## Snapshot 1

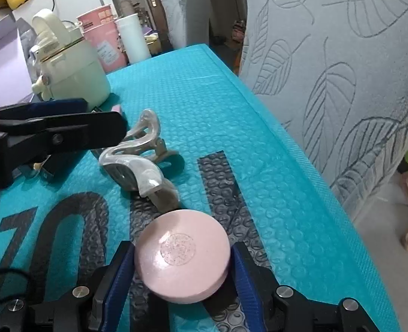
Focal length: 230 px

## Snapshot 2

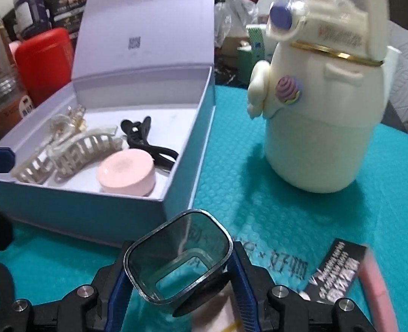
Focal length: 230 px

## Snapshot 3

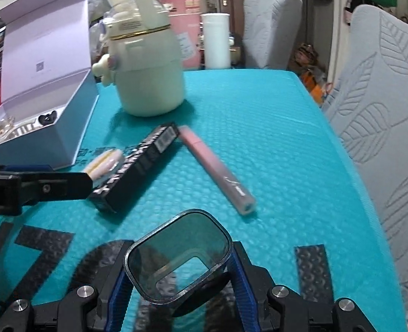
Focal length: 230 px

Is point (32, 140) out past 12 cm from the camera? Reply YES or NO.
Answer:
YES
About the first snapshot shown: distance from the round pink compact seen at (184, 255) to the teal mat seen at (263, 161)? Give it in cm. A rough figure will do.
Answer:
Roughly 10 cm
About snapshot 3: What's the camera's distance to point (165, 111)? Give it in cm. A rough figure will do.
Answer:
Roughly 30 cm
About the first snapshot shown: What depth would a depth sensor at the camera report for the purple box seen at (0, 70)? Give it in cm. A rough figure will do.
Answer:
Roughly 35 cm
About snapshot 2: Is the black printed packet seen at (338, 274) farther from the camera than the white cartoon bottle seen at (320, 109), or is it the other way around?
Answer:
The white cartoon bottle
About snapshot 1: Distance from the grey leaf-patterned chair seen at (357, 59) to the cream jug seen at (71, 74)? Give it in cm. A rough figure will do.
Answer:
Roughly 36 cm
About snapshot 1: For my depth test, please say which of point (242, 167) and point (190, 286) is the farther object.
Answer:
Point (242, 167)
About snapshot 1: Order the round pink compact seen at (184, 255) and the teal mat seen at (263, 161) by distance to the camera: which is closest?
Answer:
The round pink compact
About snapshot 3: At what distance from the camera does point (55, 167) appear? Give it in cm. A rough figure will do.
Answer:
Roughly 23 cm
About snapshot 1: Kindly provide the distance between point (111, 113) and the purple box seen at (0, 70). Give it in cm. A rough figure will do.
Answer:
Roughly 53 cm
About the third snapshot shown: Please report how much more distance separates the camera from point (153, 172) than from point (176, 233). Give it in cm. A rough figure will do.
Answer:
Roughly 11 cm
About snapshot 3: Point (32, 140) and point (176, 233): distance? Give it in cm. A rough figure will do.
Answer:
Roughly 21 cm
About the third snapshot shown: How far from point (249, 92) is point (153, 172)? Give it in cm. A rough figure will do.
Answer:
Roughly 21 cm
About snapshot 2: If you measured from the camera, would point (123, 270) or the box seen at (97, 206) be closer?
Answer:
Point (123, 270)
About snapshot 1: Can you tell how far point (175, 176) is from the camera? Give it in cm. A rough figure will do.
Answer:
Roughly 19 cm
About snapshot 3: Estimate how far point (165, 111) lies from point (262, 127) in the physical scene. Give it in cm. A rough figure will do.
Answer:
Roughly 13 cm
